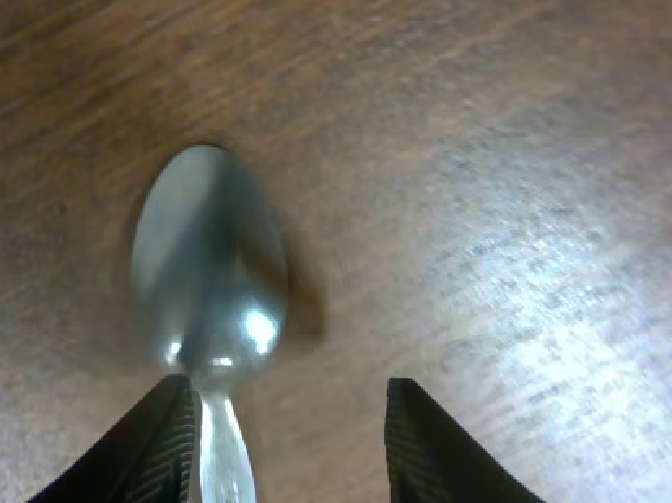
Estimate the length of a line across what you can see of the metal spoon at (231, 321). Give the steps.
True size: about 2.6 cm
Edge pixels: (157, 345), (286, 304)
Size in the image = sqrt((286 - 157)^2 + (345 - 304)^2) = 135 px
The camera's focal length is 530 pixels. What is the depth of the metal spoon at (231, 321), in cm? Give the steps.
Depth = focal length * true size / size in the image = 530 * 2.6 / 135 = 10.2 cm
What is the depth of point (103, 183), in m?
0.093
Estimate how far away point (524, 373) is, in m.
0.118
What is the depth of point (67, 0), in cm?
8.3
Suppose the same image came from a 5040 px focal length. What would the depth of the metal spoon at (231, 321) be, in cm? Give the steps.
Depth = focal length * true size / size in the image = 5040 * 2.6 / 135 = 97.1 cm
